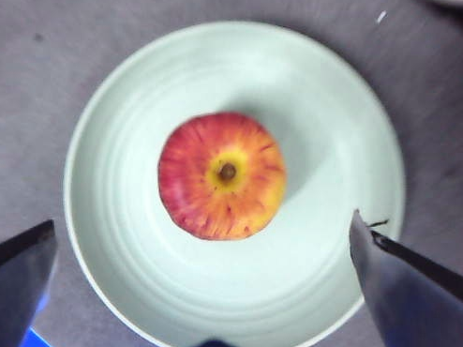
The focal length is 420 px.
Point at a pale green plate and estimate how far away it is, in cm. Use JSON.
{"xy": [136, 114], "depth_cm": 27.0}
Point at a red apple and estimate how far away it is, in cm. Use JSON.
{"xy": [222, 174], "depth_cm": 20.7}
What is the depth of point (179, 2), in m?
0.28
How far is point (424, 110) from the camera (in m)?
0.27
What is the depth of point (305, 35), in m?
0.27
